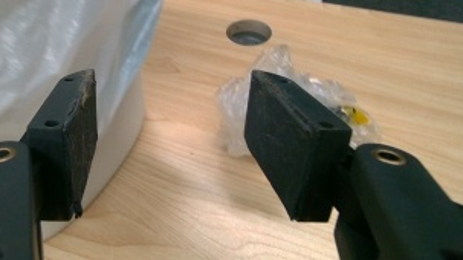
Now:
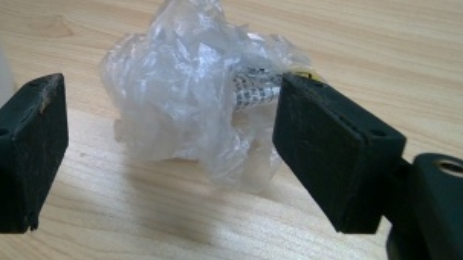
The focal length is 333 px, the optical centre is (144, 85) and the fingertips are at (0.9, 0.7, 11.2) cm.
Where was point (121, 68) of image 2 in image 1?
[230, 99]
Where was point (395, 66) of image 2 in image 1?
[434, 107]
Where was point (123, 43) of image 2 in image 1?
[229, 83]
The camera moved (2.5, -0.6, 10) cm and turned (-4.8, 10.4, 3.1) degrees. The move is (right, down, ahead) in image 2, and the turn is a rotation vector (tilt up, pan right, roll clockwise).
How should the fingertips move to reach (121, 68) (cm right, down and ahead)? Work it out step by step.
In image 1: (230, 99)
Lens distortion: small
Without the rotation = (230, 99) rotated by (4.8, -10.4, -3.1) degrees = (168, 68)
Disparity in x = 168 − 121 = 47 px
Pixels from centre = 168 − 144 = 24 px
Depth = (focal length × move right − pixels from centre × move ahead) ÷ disparity = (333 × 2.5 − 24 × 10) ÷ 47 = (832.5 − 240) ÷ 47 = 592.5 ÷ 47 = 12.6 cm
Right of the camera = (x − centre x) × depth ÷ focal length = (121 − 144) × 12.6 ÷ 333 = -0.9 cm
Down from the camera = (y − centre y) × depth ÷ focal length = (68 − 85) × 12.6 ÷ 333 = -0.6 cm
From the fingertips = (right, down, depth) − fingertips = (-0.9, -0.6, 12.6) − (0.9, 0.7, 11.2) = (-1.8, -1.3, 1.4) cm
Between the fingers? no
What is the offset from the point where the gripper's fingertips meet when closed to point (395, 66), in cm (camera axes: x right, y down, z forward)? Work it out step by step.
In image 1: (434, 107)
Lens distortion: small
Without the rotation = (434, 107) rotated by (4.8, -10.4, -3.1) degrees = (341, 66)
Disparity in x = 341 − 395 = -54 px
Pixels from centre = 341 − 144 = 197 px
Depth = (focal length × move right − pixels from centre × move ahead) ÷ disparity = (333 × 2.5 − 197 × 10) ÷ (-54) = (832.5 − 1970) ÷ (-54) = -1137.5 ÷ (-54) = 21.1 cm
Right of the camera = (x − centre x) × depth ÷ focal length = (395 − 144) × 21.1 ÷ 333 = 15.9 cm
Down from the camera = (y − centre y) × depth ÷ focal length = (66 − 85) × 21.1 ÷ 333 = -1.2 cm
From the fingertips = (right, down, depth) − fingertips = (15.9, -1.2, 21.1) − (0.9, 0.7, 11.2) = (15.0, -1.9, 9.9) cm
Between the fingers? no
